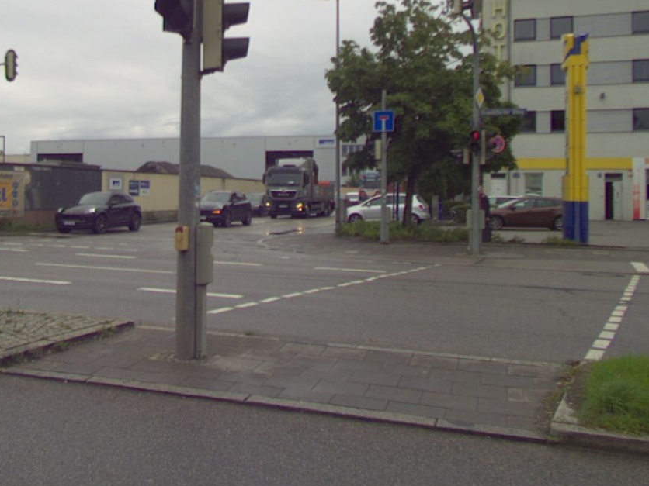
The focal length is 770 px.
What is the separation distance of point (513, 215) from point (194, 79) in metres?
31.3

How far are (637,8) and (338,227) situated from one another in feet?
90.8

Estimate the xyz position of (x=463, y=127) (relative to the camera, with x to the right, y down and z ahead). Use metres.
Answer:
(3.92, -3.29, 23.66)

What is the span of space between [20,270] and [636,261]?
1421 centimetres

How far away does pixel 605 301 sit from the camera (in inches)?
480

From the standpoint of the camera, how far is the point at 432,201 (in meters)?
45.6

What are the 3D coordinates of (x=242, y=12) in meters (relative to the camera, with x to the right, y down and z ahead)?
(-0.64, -1.78, 6.05)

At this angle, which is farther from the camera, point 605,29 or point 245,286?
point 605,29

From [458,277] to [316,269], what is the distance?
305 centimetres

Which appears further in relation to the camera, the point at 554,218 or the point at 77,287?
the point at 554,218

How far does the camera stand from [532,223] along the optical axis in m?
36.0

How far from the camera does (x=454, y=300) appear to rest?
11.5m

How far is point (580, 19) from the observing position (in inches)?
1897

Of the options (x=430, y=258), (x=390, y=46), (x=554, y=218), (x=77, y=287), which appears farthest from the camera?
(x=554, y=218)

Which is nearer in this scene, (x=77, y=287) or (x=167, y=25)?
(x=167, y=25)

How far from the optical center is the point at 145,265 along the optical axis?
15960 millimetres

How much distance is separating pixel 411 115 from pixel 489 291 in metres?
11.7

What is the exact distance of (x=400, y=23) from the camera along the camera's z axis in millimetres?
23557

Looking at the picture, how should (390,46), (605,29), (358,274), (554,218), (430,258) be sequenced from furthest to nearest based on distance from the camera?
(605,29)
(554,218)
(390,46)
(430,258)
(358,274)

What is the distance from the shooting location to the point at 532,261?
2042cm

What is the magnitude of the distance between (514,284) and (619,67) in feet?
123

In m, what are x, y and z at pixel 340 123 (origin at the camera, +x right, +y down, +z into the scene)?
(0.49, -4.00, 27.16)

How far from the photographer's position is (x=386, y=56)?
23.8m
